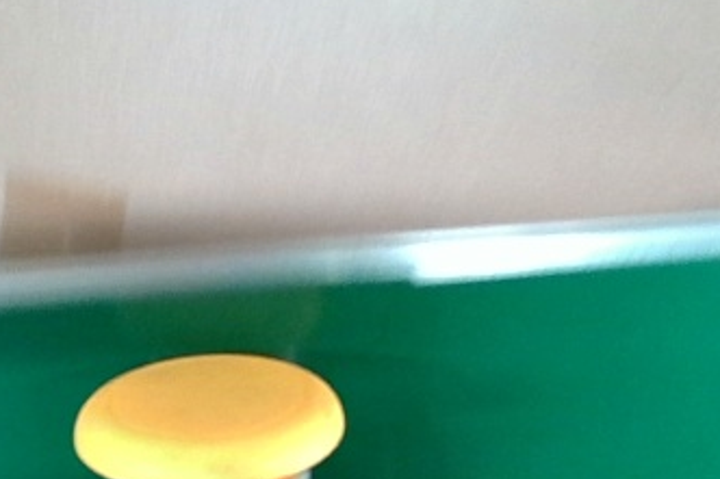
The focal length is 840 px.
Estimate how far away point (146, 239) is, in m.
0.207
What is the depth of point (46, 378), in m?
0.153
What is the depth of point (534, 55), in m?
0.198
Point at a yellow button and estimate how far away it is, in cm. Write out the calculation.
Pixel: (211, 430)
Opposite edges: (77, 451), (341, 413)
Apparent size = √((341 - 77)² + (451 - 413)²) = 267 px
True size ≈ 4.1 cm
Depth = focal length · true size / apparent size = 840 · 4.1 / 267 = 12.9 cm
